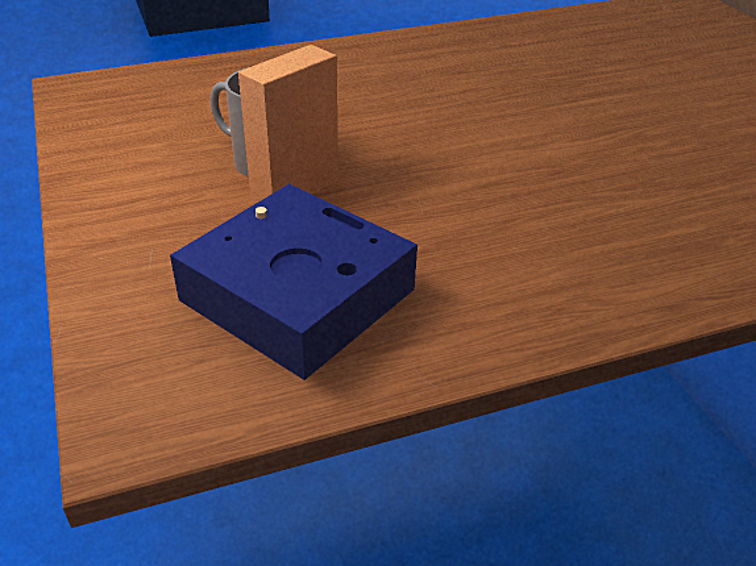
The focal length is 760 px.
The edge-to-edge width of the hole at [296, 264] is 5 cm.
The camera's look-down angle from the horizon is 39°.
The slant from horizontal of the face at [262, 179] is 90°.
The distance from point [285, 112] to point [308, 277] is 20 cm.
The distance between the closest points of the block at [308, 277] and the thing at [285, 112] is 3 cm.
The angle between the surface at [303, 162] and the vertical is 0°.
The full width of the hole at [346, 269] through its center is 2 cm.
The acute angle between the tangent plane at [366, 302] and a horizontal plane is 90°.
